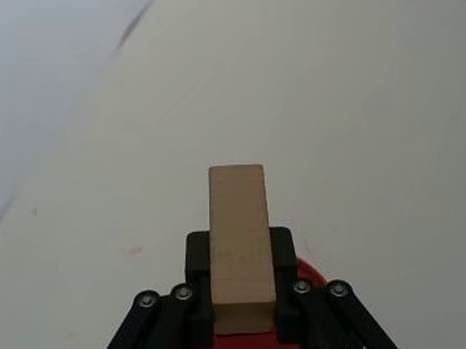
Distance (the white counter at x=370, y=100, the stamp at x=237, y=223) ... 14.4 cm.
the stamp tip-to-tip length ... 5.2 cm.
camera depth of the stamp ... 16.1 cm.
the stamp width (real) ... 1.9 cm.
